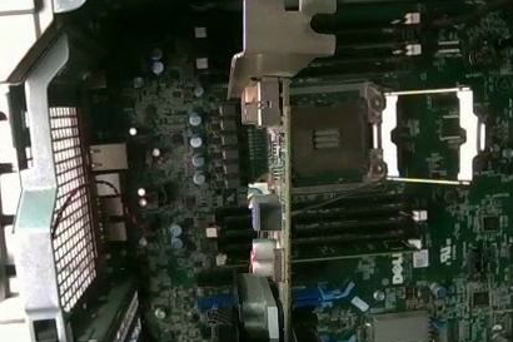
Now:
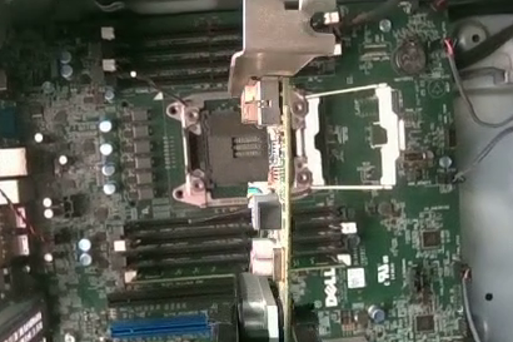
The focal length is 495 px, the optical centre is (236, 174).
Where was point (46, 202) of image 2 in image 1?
[141, 191]
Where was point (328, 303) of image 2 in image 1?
[394, 281]
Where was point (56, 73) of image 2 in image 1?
[146, 68]
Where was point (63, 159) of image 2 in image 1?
[156, 152]
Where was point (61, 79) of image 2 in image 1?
[151, 74]
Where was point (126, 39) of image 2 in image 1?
[214, 36]
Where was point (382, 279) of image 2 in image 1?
[444, 260]
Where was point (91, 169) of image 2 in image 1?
[180, 160]
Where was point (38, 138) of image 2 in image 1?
[132, 132]
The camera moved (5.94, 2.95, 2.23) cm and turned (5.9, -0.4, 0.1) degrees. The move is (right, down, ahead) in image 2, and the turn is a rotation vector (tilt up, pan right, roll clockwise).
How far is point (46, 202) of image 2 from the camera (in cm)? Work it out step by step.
Same point in image 1: (141, 191)
Lens distortion: small
With the camera's turn undone = (141, 191) rotated by (-5.9, 0.4, -0.1) degrees = (144, 243)
Shift in x = 144 - 46 = 98 px
Pixels from centre = 144 - 236 = -92 px
Depth = (focal length * move right - pixels from centre * move ahead) / shift = (495 * 5.94 - (-92) * 2.23) / 98 = (2940.3 - (-205.16)) / 98 = 3145.46 / 98 = 32.1 cm
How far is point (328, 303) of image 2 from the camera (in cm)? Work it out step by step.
Same point in image 1: (394, 281)
Lens distortion: small
With the camera's turn undone = (394, 281) rotated by (-5.9, 0.4, -0.1) degrees = (403, 336)
Shift in x = 403 - 328 = 75 px
Pixels from centre = 403 - 236 = 167 px
Depth = (focal length * move right - pixels from centre * move ahead) / shift = (495 * 5.94 - 167 * 2.23) / 75 = (2940.3 - 372.41) / 75 = 2567.89 / 75 = 34.2 cm
